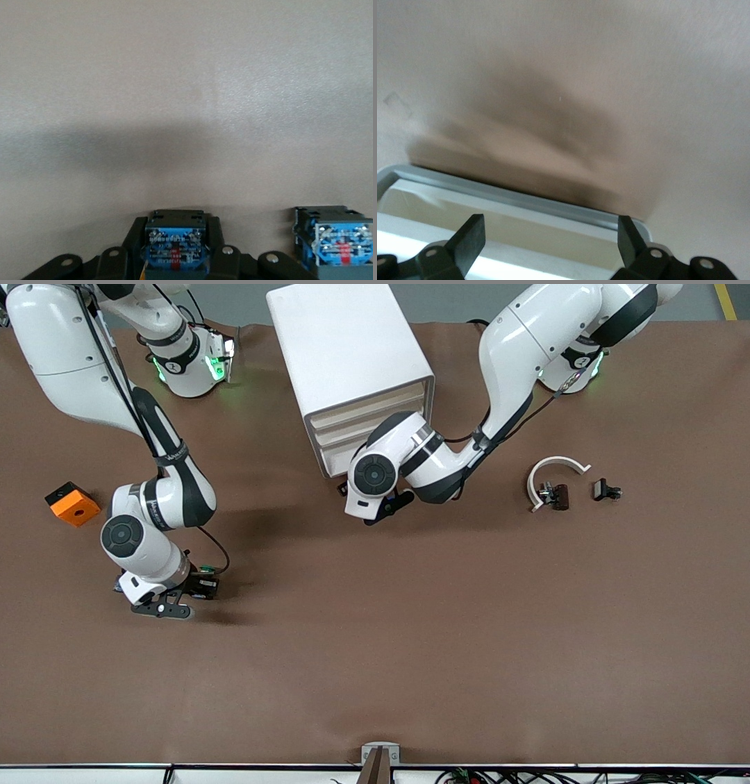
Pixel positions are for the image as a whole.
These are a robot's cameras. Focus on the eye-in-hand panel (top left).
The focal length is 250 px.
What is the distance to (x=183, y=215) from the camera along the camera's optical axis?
0.500 feet

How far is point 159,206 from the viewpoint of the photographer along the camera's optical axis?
0.162 m

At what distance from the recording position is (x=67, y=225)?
0.165m

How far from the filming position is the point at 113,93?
0.518ft

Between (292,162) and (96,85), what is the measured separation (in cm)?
13.2

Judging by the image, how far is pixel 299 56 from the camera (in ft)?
0.500

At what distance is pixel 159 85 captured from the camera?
0.513 ft

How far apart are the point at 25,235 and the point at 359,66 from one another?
0.782 ft

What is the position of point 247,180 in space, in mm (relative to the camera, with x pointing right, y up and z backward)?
(39, -26, -159)

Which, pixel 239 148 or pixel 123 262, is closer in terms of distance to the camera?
pixel 123 262

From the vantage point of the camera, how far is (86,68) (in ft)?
0.515

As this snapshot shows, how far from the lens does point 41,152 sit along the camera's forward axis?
0.162m

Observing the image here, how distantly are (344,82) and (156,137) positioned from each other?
0.402 ft

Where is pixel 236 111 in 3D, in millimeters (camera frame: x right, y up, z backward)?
(31, 18, -156)

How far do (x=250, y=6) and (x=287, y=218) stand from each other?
0.135 meters

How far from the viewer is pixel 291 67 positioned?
15.3 cm

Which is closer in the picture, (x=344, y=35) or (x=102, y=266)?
(x=102, y=266)

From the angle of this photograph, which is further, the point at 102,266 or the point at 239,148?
the point at 239,148

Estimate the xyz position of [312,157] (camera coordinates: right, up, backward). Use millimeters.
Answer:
(80, -11, -157)

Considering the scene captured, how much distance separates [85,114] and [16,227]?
8.8 cm

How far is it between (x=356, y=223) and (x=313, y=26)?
11.7 cm
